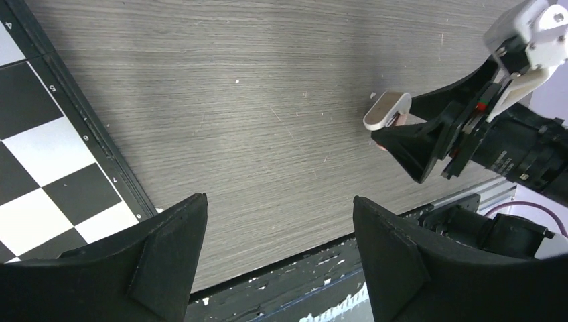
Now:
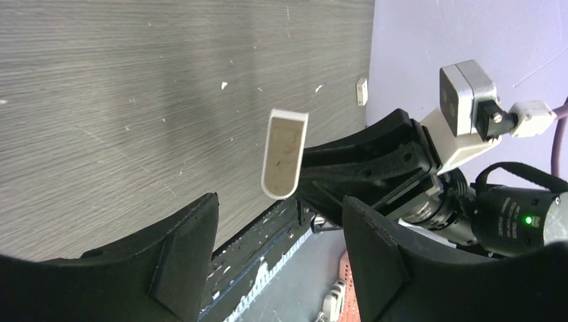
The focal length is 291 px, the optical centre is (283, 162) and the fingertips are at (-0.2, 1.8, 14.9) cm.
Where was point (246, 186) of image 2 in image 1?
[374, 190]
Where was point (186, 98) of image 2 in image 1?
[342, 100]
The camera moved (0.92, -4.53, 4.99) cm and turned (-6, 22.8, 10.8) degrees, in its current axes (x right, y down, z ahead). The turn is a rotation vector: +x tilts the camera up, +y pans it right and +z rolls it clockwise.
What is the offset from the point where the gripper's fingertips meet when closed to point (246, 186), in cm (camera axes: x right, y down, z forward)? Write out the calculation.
In image 1: (374, 190)
Lens distortion: small
With the camera's turn undone = (374, 190) rotated by (6, -22.8, -10.8) degrees = (256, 153)
Disparity in y = 153 − 186 = -33 px
Pixels from centre = 153 − 162 = -9 px
Depth = (focal length × move down − pixels from centre × move ahead) / disparity = (291 × (-4.53) − (-9) × 4.99) / (-33) = (-1318.23 − (-44.91)) / (-33) = -1273.32 / (-33) = 38.6 cm
Right of the camera = (x − centre x) × depth / focal length = (246 − 283) × 38.6 / 291 = -4.9 cm
Down from the camera = (y − centre y) × depth / focal length = (186 − 162) × 38.6 / 291 = 3.2 cm
From the fingertips = (right, down, depth) − fingertips = (-4.9, 3.2, 38.6) − (-0.2, 1.8, 14.9) = (-4.7, 1.4, 23.7) cm
Between the fingers? no
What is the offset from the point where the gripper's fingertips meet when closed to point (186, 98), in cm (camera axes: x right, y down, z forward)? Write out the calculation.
In image 1: (342, 100)
Lens distortion: small
With the camera's turn undone = (342, 100) rotated by (6, -22.8, -10.8) degrees = (209, 67)
Disparity in y = 67 − 98 = -31 px
Pixels from centre = 67 − 162 = -95 px
Depth = (focal length × move down − pixels from centre × move ahead) / disparity = (291 × (-4.53) − (-95) × 4.99) / (-31) = (-1318.23 − (-474.05)) / (-31) = -844.18 / (-31) = 27.2 cm
Right of the camera = (x − centre x) × depth / focal length = (186 − 283) × 27.2 / 291 = -9.1 cm
Down from the camera = (y − centre y) × depth / focal length = (98 − 162) × 27.2 / 291 = -6.0 cm
From the fingertips = (right, down, depth) − fingertips = (-9.1, -6.0, 27.2) − (-0.2, 1.8, 14.9) = (-8.9, -7.8, 12.3) cm
Between the fingers? no
